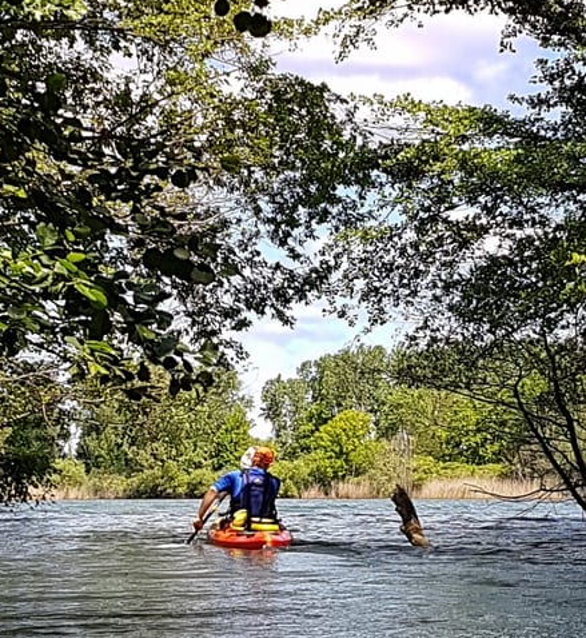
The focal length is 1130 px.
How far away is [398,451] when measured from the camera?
2730 inches

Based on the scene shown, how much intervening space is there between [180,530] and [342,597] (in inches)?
502

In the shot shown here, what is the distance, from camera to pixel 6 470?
73.3 feet

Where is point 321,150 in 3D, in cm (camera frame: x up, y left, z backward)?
(238, -39, -1601)

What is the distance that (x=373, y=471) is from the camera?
6015cm

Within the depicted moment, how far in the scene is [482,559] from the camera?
44.9ft

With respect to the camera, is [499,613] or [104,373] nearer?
[104,373]

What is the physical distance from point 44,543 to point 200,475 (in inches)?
1591

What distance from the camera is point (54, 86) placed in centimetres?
234

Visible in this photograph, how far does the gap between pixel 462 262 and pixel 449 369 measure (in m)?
2.85

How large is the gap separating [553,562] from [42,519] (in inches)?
656

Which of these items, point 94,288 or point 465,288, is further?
point 465,288

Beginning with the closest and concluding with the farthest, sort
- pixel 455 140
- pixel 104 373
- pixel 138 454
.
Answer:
pixel 104 373
pixel 455 140
pixel 138 454

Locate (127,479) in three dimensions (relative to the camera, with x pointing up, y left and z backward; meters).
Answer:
(-8.32, 8.56, -58.19)

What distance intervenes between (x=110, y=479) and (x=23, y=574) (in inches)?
1875

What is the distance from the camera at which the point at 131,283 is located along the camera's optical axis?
103 inches

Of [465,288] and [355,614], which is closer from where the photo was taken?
[355,614]

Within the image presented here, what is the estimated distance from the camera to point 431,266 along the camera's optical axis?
1690 cm

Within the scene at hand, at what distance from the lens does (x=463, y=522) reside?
959 inches

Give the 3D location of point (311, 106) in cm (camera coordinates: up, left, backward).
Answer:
(300, -26, -1596)

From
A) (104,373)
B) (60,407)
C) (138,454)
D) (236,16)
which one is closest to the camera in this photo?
(236,16)

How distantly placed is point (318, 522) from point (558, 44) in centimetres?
1270

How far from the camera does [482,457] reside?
62409 millimetres
